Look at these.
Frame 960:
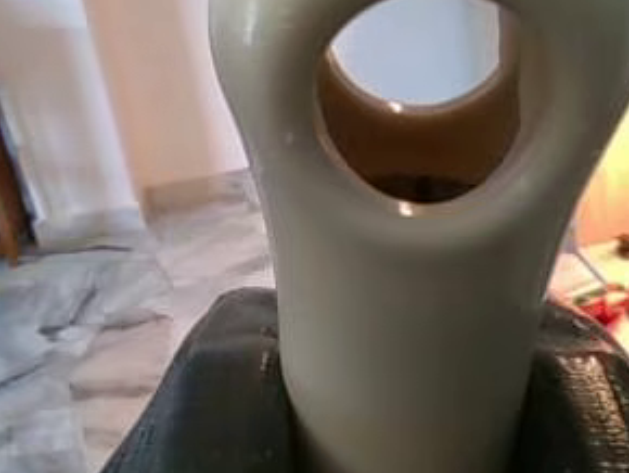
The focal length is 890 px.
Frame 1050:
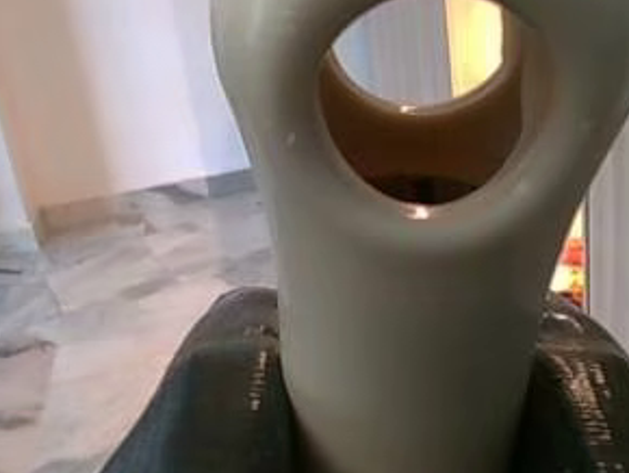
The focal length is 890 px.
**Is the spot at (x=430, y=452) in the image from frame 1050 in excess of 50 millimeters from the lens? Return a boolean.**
true

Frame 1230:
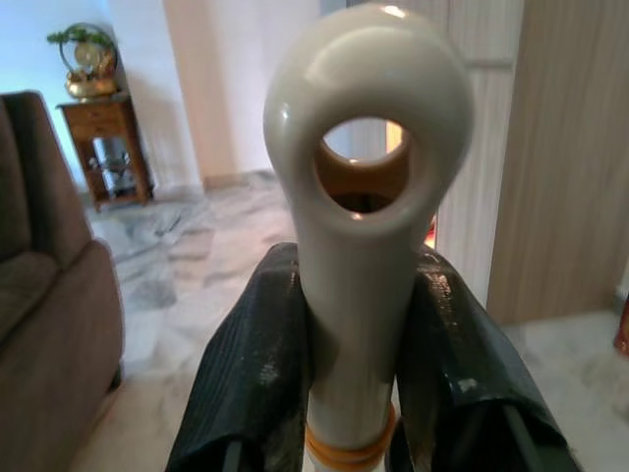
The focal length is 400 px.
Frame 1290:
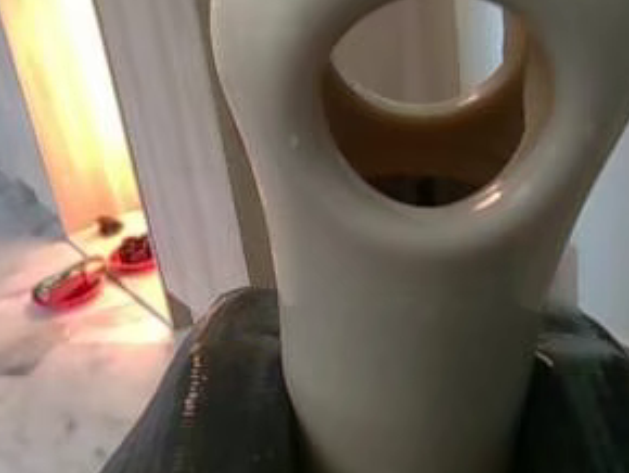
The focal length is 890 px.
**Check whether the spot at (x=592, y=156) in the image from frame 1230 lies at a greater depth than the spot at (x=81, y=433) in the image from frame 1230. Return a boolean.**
true

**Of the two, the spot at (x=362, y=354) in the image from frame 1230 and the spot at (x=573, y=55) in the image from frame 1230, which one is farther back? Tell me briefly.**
It's the spot at (x=573, y=55) in the image from frame 1230.

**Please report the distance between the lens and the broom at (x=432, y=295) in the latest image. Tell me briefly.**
About 61 millimeters from the camera.

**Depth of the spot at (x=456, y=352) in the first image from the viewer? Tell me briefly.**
I'd estimate 63 millimeters.

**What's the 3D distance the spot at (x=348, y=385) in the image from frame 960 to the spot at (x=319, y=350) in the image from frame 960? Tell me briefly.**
Around 3 millimeters, point to point.

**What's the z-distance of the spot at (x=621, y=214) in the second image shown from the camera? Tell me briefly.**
It's roughly 1149 millimeters from the lens.

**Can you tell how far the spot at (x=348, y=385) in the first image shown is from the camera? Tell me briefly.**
Maybe 66 millimeters.

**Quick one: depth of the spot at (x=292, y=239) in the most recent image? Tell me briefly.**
The camera is 66 millimeters from the spot at (x=292, y=239) in the most recent image.

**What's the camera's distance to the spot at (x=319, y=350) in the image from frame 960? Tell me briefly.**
Approximately 66 millimeters.

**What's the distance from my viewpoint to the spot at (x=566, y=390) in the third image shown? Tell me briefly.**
Depth: 999 millimeters.

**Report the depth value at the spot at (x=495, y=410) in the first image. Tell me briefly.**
68 millimeters from the camera.

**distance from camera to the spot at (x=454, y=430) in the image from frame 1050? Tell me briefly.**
Somewhere near 68 millimeters.

